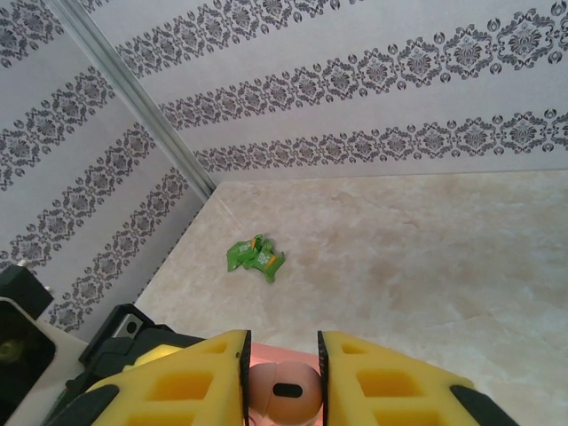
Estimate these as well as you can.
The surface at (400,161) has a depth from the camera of 617 millimetres.
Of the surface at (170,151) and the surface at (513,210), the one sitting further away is the surface at (170,151).
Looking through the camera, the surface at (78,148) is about 677 millimetres away.
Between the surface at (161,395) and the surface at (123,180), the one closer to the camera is the surface at (161,395).
